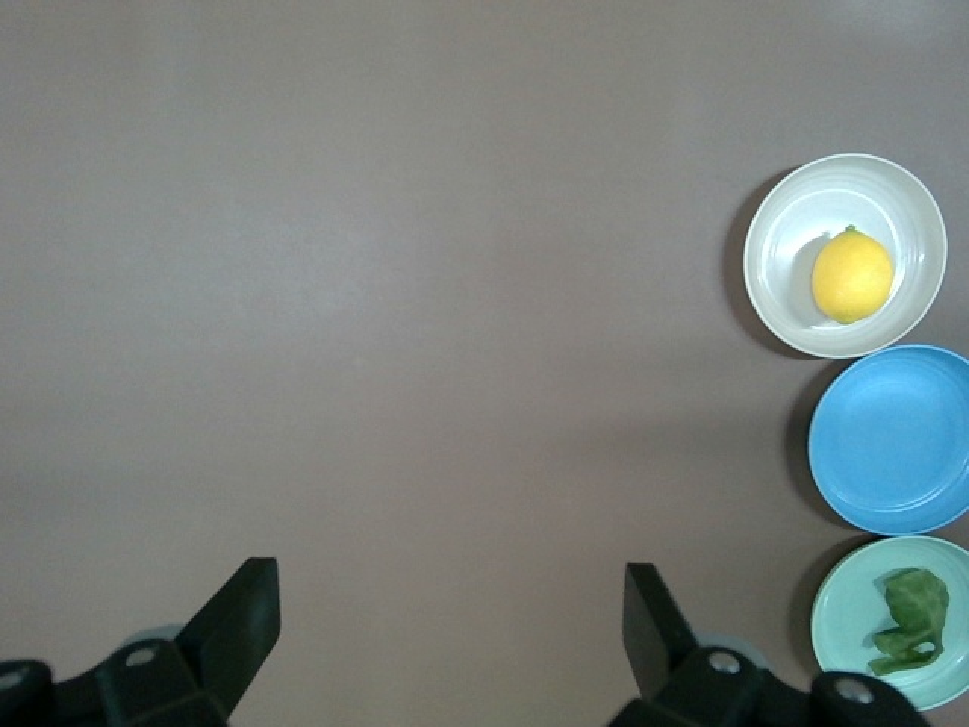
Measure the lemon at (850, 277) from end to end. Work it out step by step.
Actual size ≈ 7.4 cm
Opposite edges: (822, 249), (880, 306)
Apparent size = sqrt((880 - 822)^2 + (306 - 249)^2) = 81 px
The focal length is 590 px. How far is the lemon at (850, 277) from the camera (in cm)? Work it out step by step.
Distance = focal length * actual size / apparent size = 590 * 7.4 / 81 = 53.9 cm
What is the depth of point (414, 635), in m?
0.642
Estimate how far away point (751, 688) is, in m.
0.099
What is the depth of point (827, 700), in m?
0.093
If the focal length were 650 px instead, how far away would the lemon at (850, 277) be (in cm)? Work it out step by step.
Distance = focal length * actual size / apparent size = 650 * 7.4 / 81 = 59.4 cm
